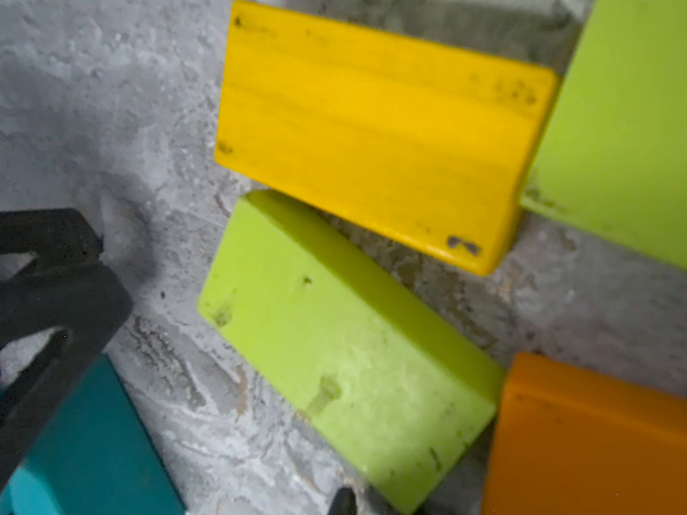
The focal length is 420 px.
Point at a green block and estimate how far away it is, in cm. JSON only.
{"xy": [393, 385], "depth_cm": 7.6}
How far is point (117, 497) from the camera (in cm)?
12.7
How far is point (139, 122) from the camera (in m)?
0.11
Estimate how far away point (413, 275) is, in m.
0.09
